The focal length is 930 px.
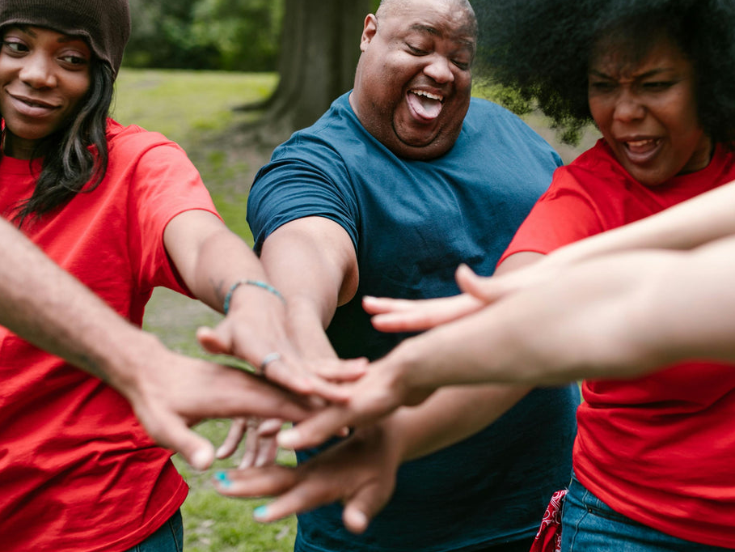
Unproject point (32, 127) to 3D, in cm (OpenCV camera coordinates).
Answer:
(-85, -38, 242)

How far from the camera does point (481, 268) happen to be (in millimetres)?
2852

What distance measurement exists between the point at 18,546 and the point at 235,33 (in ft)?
105

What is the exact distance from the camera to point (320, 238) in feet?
8.08

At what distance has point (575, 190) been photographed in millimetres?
2213

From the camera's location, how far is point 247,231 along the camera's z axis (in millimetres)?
11901

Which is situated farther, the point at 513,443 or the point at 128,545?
the point at 513,443

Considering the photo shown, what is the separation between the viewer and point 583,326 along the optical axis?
4.33 ft

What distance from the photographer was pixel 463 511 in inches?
113

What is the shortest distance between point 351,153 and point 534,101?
2.01 ft

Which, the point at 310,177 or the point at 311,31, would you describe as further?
the point at 311,31

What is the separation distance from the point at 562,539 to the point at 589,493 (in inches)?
6.0

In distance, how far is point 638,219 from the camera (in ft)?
7.27

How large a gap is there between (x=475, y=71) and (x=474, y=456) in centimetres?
122

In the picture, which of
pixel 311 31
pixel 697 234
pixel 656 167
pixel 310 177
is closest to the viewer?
pixel 697 234

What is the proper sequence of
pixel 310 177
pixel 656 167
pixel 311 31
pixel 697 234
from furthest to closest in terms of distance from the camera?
pixel 311 31
pixel 310 177
pixel 656 167
pixel 697 234

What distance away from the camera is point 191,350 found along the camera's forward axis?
330 inches

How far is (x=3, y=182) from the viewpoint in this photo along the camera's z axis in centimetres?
245

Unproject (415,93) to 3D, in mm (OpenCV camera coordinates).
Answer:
(150, -572, 2884)

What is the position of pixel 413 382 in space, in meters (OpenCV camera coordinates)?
(0.08, 0.19, 1.65)

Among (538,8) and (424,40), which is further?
(424,40)

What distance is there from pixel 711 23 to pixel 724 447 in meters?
1.00

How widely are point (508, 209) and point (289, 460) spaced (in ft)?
12.0
